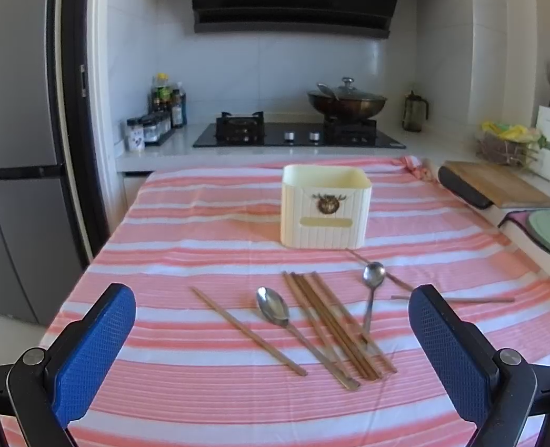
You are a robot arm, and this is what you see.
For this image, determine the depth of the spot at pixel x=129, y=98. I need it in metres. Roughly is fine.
roughly 1.02m

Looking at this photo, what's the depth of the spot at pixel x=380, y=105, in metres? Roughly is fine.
roughly 1.13m

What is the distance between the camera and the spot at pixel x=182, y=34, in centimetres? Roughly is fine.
roughly 126cm

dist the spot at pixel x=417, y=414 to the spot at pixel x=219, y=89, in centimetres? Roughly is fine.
roughly 144cm

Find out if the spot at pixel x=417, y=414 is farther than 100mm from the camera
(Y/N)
Y

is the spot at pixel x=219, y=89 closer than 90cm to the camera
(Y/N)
N

